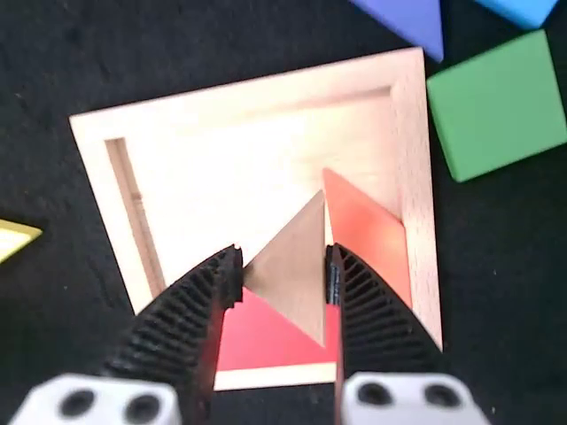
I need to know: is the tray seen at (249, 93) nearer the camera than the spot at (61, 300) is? yes
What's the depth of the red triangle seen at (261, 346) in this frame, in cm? approximately 16.9cm
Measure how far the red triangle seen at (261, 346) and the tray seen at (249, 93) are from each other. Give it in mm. approximately 103mm
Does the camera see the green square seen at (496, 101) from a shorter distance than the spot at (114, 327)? yes
